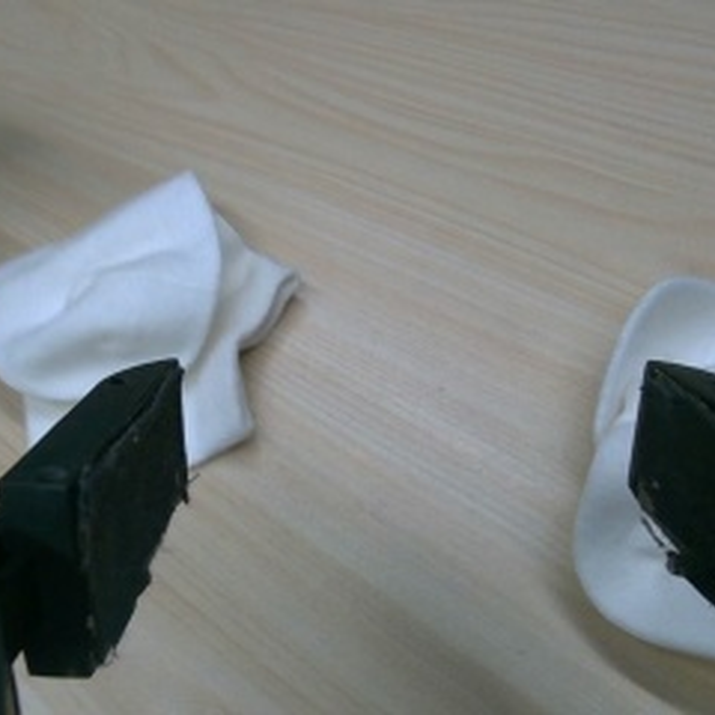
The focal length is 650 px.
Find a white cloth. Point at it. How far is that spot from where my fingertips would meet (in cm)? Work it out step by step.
Where the fingertips would meet: pixel (401, 394), depth ≈ 11.2 cm
White cloth: pixel (153, 290), depth ≈ 18.3 cm
Ahead = object depth - fingertip depth = 18.3 - 11.2 = 7.1 cm
Right of the fingertips ≈ -6.5 cm
Down from the fingertips ≈ -2.5 cm
Total distance = sqrt(ahead^2 + right^2 + down^2) = sqrt(7.1^2 + (-6.5)^2 + (-2.5)^2) = 9.9 cm
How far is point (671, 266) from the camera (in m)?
0.200
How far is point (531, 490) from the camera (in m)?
0.163
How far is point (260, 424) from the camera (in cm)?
18.4
